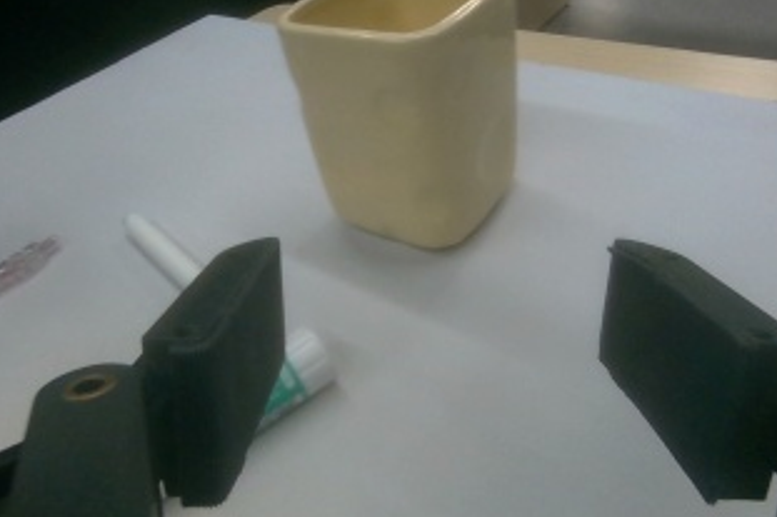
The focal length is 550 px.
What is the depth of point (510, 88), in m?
0.251
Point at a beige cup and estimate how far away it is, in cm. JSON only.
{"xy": [400, 36], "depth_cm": 19.3}
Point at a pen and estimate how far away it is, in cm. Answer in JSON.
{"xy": [26, 263], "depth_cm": 30.9}
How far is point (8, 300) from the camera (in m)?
0.294
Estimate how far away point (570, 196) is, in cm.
28.6
